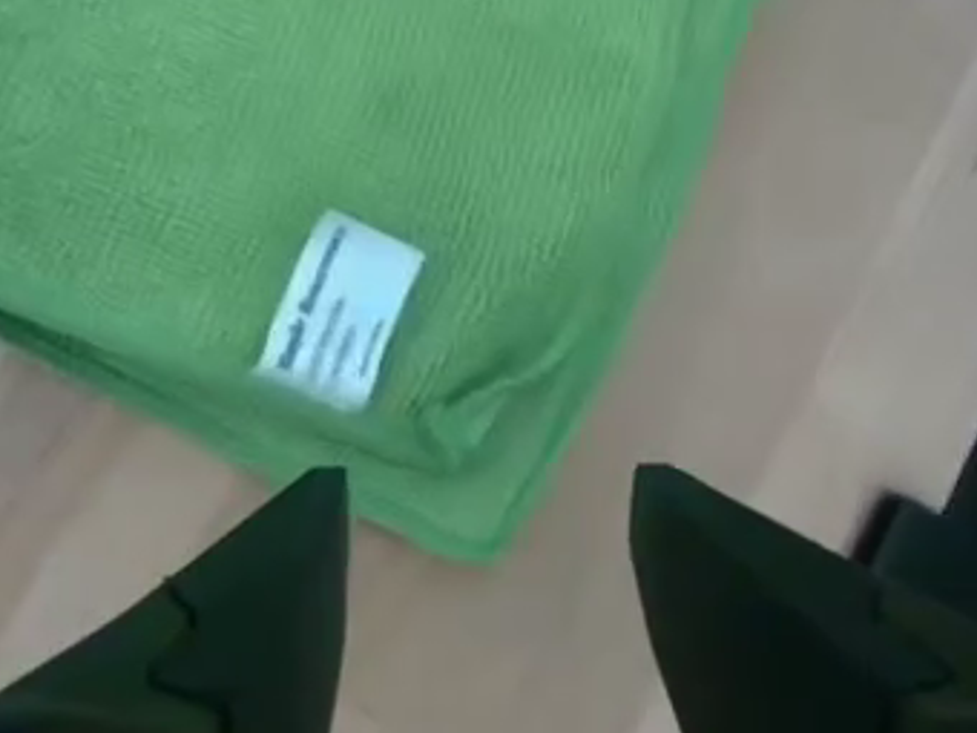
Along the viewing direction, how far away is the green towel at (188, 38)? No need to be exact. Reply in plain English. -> It's roughly 16 cm from the lens.
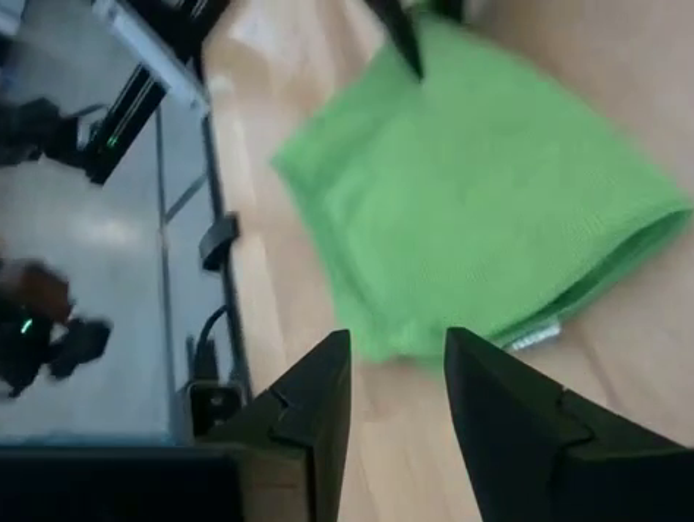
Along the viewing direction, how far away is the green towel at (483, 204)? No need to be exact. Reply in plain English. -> It's roughly 24 cm from the lens.
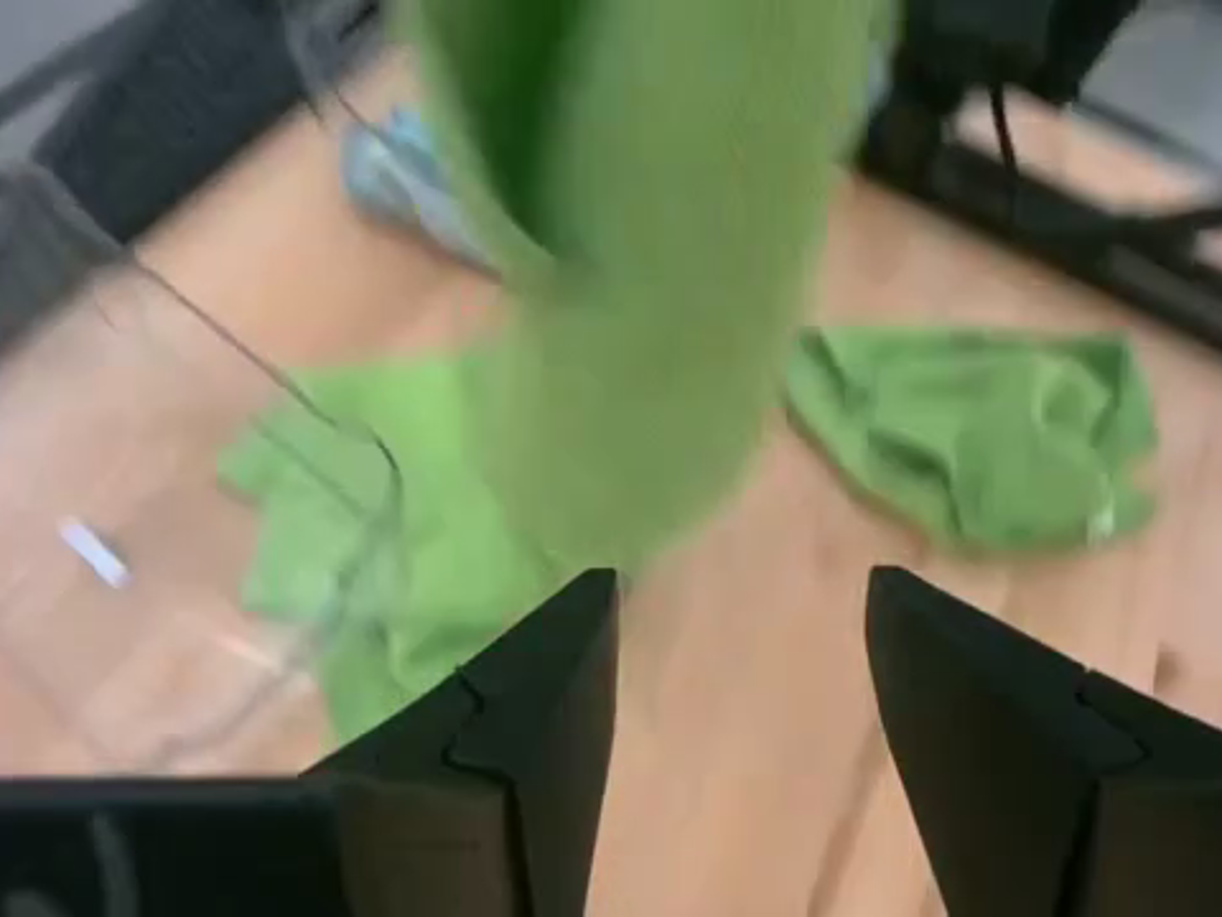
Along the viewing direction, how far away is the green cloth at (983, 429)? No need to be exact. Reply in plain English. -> It's roughly 47 cm from the lens.
